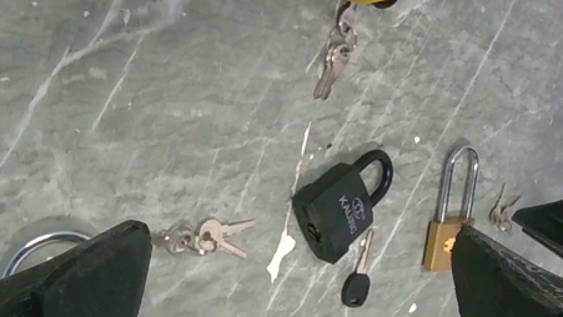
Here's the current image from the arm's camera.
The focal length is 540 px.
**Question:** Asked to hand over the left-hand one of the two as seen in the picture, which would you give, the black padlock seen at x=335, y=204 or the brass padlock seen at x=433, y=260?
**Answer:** The black padlock

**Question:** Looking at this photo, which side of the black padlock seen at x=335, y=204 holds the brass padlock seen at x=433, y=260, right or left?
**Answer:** Right

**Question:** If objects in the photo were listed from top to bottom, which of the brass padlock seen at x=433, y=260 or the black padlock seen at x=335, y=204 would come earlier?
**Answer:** The black padlock

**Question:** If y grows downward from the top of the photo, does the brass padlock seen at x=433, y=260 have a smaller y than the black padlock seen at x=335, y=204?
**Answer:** No

